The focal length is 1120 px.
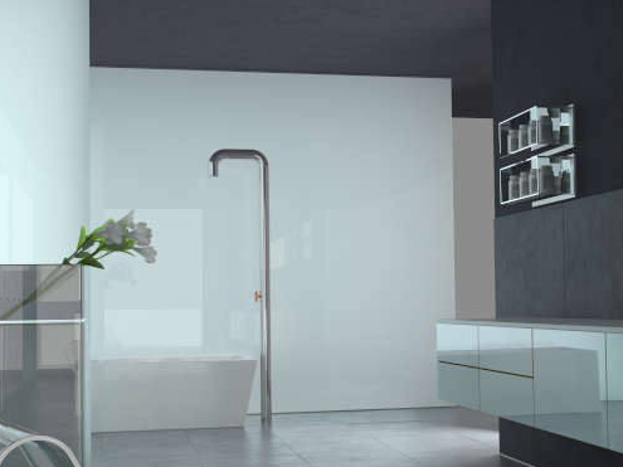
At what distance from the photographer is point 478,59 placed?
11.9 meters

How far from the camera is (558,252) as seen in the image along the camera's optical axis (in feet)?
24.5

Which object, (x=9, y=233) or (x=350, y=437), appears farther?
(x=350, y=437)

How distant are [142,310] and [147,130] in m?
1.94

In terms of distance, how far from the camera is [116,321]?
12.0m

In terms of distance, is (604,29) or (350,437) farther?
(350,437)

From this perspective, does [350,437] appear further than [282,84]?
No

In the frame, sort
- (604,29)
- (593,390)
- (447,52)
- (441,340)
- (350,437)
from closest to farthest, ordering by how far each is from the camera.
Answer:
(593,390) < (604,29) < (441,340) < (350,437) < (447,52)

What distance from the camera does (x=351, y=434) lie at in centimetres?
1016

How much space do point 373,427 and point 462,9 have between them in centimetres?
403

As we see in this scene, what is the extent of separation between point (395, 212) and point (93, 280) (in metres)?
3.40

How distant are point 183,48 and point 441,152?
128 inches

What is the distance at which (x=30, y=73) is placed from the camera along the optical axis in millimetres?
8277

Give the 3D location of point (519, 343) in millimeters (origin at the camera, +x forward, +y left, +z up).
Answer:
(6144, -1156, -610)

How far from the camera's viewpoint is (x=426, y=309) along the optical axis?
12.6 meters

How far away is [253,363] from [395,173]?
9.68ft

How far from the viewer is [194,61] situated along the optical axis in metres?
12.0

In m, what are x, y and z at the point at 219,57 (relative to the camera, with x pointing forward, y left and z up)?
(11.77, 0.95, 1.84)

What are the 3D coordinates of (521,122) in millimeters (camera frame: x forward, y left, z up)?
(7844, -1490, 785)

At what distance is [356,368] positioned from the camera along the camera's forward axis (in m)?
12.4

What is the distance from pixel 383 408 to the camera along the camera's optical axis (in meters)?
12.5

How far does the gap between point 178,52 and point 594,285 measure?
602 centimetres

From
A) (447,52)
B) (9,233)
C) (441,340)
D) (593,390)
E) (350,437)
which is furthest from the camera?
(447,52)
